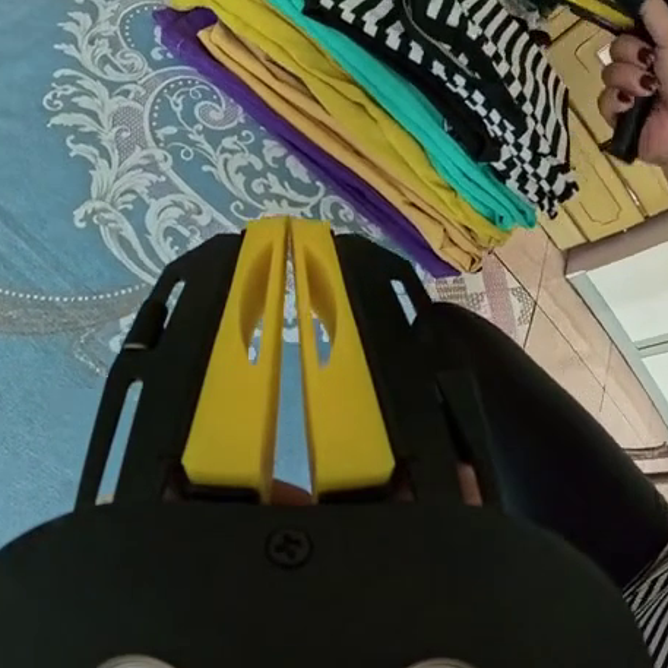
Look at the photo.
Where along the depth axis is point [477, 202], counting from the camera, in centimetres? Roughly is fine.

34 centimetres

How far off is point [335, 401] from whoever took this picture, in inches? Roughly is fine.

3 inches

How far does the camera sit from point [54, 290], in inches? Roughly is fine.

9 inches

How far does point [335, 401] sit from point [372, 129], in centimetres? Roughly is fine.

30 centimetres

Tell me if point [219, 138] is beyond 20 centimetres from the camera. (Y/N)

Y

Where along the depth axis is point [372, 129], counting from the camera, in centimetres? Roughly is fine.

32 centimetres

